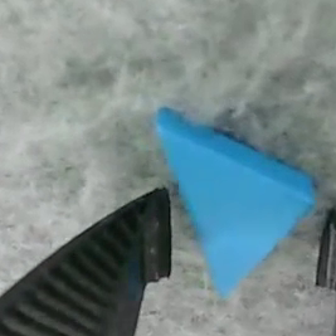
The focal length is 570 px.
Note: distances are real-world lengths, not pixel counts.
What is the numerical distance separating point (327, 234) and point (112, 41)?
58 millimetres

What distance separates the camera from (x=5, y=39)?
107mm

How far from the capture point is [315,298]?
13.5cm

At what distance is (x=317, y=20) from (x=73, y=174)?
0.061m

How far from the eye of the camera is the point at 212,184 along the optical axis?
111mm

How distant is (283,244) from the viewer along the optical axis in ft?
0.415

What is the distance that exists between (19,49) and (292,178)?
2.27 inches

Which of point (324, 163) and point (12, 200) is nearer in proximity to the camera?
point (324, 163)

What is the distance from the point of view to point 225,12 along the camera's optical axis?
0.313 ft

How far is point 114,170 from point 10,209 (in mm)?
29

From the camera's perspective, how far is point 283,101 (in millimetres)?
104

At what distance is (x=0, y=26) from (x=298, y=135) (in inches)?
2.34

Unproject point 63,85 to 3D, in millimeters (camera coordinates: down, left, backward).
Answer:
(-16, 20, -111)

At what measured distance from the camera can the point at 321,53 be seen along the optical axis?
3.80 inches

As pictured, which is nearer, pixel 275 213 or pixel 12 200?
pixel 275 213

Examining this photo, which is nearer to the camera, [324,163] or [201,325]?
[324,163]

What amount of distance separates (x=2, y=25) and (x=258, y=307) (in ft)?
0.287

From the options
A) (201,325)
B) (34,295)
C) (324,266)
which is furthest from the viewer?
(201,325)

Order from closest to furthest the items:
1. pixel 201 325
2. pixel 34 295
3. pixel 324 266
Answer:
pixel 34 295 < pixel 324 266 < pixel 201 325

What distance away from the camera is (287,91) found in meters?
0.102

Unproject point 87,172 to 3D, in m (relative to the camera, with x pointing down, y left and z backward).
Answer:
(0.001, 0.017, -0.123)

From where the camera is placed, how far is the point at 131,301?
0.354 ft

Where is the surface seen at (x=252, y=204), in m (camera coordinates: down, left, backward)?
(0.007, -0.017, -0.111)
